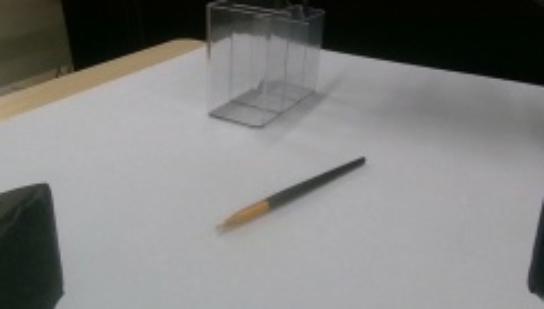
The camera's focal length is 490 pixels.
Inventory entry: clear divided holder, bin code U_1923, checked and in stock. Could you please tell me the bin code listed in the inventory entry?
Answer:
U_1923
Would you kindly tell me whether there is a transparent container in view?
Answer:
Yes, there is a transparent container standing on the white surface.
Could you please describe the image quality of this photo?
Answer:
Slightly blurry and grainy
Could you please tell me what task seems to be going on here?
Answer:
The gripper seems to be getting ready to pick up the thin dark stick with a tan end, perhaps to put it in the clear container.
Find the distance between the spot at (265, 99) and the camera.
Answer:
427 millimetres
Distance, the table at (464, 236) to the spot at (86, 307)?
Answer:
226 millimetres
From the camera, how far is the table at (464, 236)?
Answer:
309 millimetres
